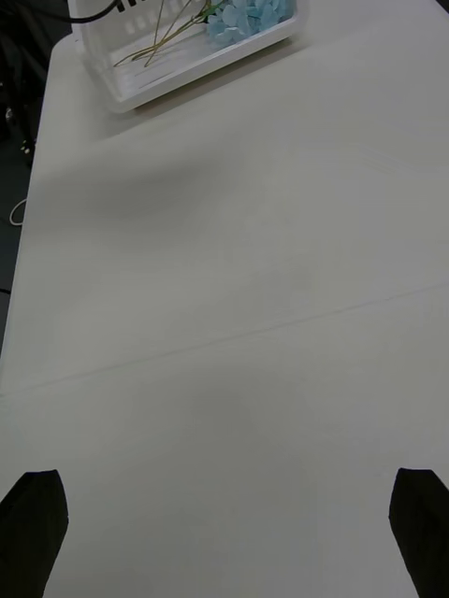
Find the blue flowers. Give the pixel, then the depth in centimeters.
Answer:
(245,19), 62.0 centimeters

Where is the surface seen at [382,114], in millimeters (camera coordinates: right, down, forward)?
(219, -251, 490)

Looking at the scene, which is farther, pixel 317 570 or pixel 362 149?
pixel 362 149

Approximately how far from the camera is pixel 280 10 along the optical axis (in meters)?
0.61

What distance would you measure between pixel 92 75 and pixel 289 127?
326 millimetres

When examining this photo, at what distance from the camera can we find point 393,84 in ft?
1.68

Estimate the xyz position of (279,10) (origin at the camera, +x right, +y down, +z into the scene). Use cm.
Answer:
(10.0, -48.8, 61.1)

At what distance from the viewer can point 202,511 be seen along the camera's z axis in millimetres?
329

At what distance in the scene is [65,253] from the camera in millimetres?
534

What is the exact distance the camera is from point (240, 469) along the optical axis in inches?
13.27

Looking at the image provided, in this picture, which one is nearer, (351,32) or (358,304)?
(358,304)

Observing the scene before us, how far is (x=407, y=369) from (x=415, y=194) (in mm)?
210

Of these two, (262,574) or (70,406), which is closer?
(262,574)

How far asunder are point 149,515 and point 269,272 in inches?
10.90

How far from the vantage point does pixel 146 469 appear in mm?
360

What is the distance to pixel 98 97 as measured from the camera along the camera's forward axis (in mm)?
712

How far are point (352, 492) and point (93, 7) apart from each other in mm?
894

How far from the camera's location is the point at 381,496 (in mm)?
298
